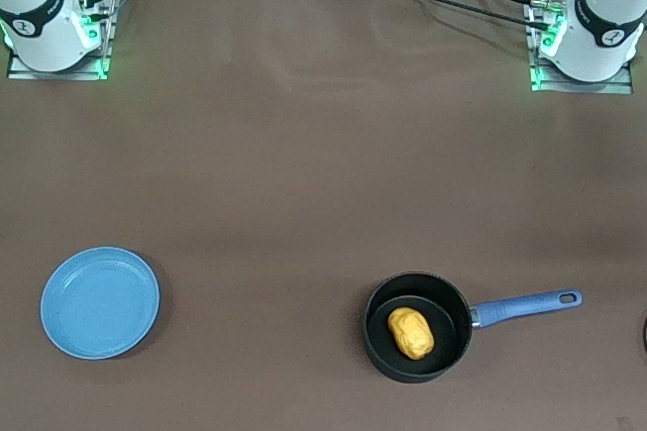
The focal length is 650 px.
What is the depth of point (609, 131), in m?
1.21
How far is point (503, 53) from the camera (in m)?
1.27
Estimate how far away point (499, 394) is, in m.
1.06
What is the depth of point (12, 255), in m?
1.14
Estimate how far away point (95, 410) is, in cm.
104.7
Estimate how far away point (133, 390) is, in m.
1.06
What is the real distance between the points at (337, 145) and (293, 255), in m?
0.23
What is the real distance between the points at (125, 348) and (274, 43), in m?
0.66
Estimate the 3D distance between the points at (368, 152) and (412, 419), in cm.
49.9
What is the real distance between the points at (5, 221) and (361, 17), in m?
0.78
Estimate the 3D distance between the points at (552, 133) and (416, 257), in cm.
36.4
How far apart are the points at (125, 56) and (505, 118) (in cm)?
74.7
